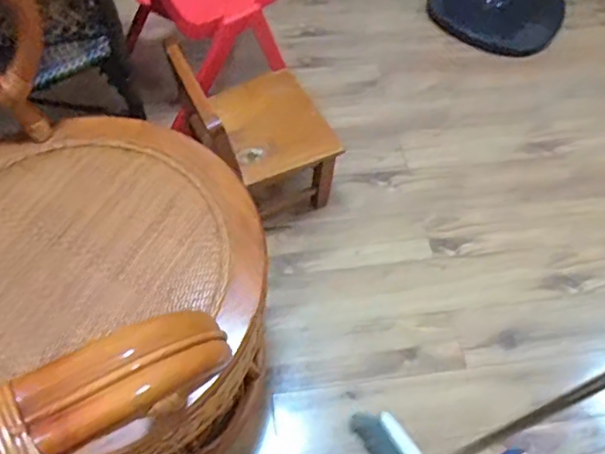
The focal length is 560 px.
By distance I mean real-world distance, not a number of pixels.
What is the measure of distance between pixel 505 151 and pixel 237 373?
3.163 ft

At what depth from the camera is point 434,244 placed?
1249mm

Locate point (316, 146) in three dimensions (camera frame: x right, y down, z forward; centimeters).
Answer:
(2.8, -16.3, 114.2)

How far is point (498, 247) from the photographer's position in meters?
1.267

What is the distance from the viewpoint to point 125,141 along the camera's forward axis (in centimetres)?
84.8

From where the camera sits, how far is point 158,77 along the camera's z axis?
1451mm

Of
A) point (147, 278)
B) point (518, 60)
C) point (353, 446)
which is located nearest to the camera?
point (147, 278)

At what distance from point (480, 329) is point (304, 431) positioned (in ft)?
1.385

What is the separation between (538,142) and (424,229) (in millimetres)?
423

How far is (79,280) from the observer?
2.371 ft

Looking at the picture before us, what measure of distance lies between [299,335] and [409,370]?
0.232m

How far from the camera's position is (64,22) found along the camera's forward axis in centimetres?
82.7

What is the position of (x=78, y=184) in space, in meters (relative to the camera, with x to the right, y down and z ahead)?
(-0.319, -0.060, 0.798)

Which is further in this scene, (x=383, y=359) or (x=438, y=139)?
(x=438, y=139)

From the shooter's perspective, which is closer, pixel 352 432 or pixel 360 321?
pixel 352 432

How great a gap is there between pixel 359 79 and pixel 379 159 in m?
0.252

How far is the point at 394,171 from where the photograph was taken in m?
1.355

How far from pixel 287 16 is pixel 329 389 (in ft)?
3.300

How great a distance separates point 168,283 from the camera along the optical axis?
72.5 cm

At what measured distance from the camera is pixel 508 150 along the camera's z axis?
1415 millimetres

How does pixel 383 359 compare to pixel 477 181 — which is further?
pixel 477 181

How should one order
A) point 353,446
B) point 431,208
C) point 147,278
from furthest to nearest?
point 431,208 > point 353,446 > point 147,278

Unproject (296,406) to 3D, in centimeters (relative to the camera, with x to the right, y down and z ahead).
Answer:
(-1.2, 34.4, 107.7)
